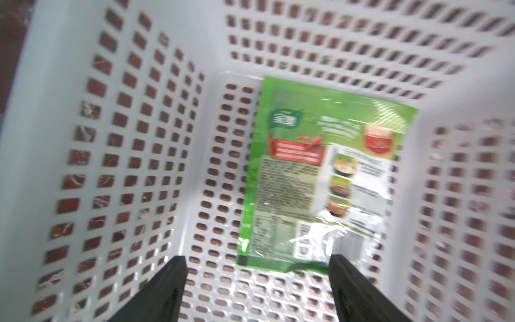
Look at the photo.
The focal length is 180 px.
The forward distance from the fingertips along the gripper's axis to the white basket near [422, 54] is 0.072 metres.
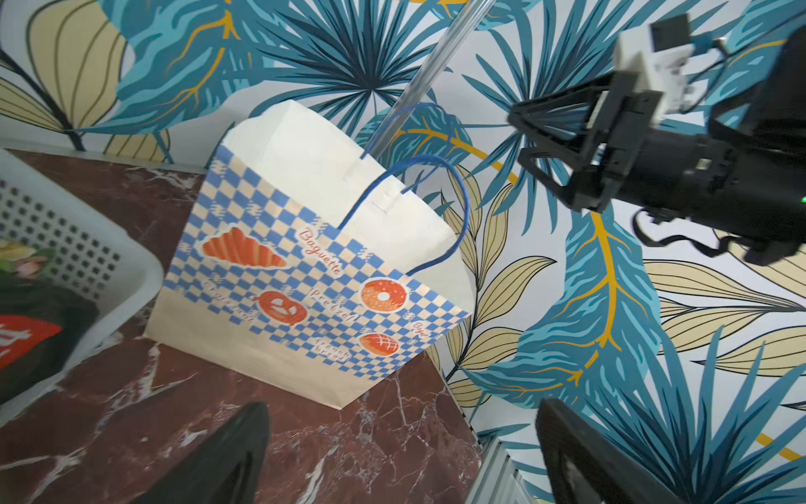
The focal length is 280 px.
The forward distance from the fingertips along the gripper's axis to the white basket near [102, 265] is 0.191 metres.
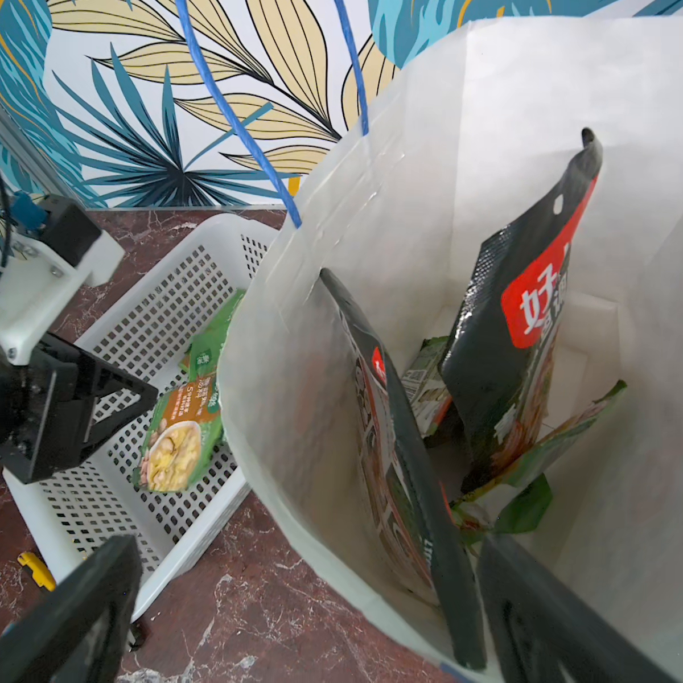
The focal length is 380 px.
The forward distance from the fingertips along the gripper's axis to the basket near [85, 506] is 0.203 metres.
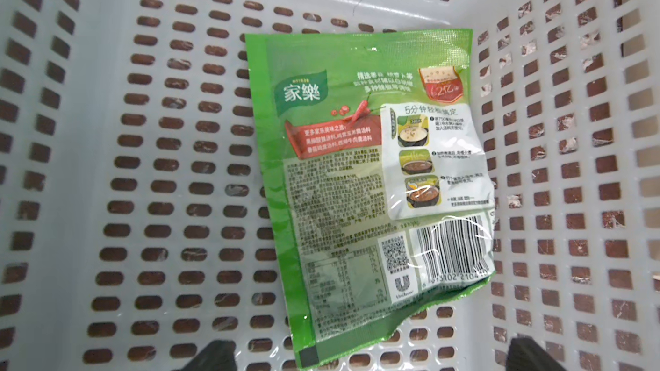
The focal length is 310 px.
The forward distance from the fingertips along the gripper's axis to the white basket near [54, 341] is 0.019 metres.
